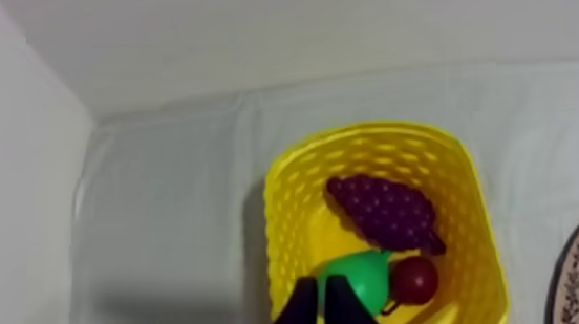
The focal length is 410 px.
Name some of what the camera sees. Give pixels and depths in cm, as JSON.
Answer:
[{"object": "yellow lattice-walled basket", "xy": [379, 136], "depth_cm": 39.4}, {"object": "green toy pear", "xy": [363, 276], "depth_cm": 36.4}, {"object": "small red fruit", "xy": [415, 279], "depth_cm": 36.8}]

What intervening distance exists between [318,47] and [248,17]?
0.101 m

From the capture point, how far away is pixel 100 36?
0.449 m

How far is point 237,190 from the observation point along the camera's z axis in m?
0.491

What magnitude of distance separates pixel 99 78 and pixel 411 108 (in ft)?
1.394

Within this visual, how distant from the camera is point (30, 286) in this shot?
393 millimetres

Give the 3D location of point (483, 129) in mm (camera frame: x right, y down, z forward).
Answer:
(245, -43, 475)

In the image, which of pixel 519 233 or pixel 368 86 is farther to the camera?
pixel 368 86

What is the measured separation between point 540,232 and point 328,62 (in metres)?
0.342

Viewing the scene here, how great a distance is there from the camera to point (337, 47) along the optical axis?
49.9 centimetres

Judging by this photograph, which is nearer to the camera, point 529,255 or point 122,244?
point 529,255

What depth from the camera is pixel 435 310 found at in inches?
14.24

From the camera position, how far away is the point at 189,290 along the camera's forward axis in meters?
0.445

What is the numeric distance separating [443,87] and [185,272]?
406 millimetres

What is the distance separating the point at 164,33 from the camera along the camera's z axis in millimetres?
460

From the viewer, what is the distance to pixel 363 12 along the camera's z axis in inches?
17.74

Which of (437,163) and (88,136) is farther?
(88,136)

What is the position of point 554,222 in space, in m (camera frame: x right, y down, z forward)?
(0.311, 0.070, 0.401)
